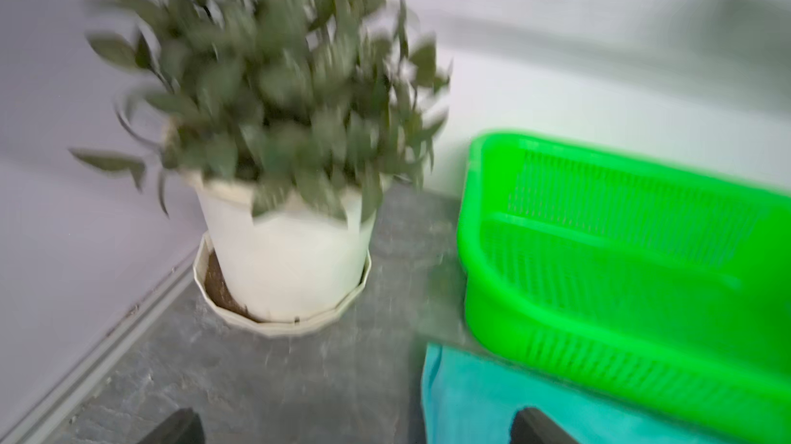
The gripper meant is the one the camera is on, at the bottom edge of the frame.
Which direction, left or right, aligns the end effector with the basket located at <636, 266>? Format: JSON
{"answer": "right"}
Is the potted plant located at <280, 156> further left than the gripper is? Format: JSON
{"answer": true}
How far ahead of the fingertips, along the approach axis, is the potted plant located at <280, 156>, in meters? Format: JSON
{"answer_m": 0.08}
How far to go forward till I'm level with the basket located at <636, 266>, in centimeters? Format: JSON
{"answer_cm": 26}
